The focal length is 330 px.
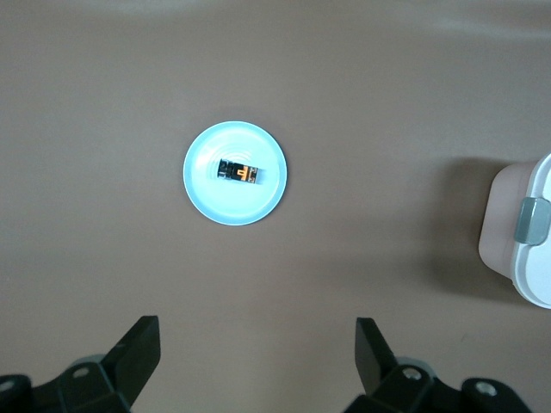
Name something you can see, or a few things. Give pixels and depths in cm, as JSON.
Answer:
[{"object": "light blue plate", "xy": [207, 194], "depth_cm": 61.5}, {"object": "orange switch", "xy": [240, 172], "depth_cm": 57.5}]

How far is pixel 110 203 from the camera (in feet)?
2.05

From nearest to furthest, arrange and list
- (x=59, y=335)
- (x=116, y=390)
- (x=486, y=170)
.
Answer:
1. (x=116, y=390)
2. (x=486, y=170)
3. (x=59, y=335)

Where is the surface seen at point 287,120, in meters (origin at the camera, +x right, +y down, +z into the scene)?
(0.018, -0.162, 0.605)

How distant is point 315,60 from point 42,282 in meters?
0.66

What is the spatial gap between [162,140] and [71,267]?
11.87 inches

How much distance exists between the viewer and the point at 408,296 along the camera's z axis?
0.63 meters

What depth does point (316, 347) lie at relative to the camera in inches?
25.17

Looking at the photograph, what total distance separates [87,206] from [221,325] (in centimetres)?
34.1

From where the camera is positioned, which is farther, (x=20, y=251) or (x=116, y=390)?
(x=20, y=251)

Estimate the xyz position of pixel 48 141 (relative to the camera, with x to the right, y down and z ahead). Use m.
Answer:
(-0.428, -0.128, 0.616)

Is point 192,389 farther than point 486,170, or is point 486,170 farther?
point 192,389

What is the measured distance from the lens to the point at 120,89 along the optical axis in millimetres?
606

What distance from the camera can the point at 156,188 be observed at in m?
0.62

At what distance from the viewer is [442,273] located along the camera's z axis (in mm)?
623

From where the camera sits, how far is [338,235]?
2.036ft

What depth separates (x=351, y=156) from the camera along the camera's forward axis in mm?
608

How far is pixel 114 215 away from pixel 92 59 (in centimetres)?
28.7
